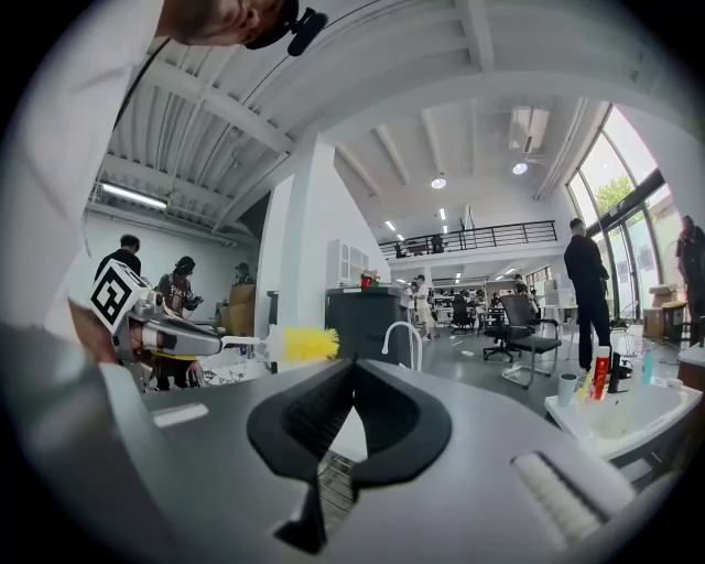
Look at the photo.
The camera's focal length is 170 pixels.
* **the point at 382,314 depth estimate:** 1.01 m
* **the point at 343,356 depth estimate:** 1.07 m
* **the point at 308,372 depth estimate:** 0.08 m
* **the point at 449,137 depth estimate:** 3.38 m
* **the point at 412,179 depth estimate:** 5.41 m
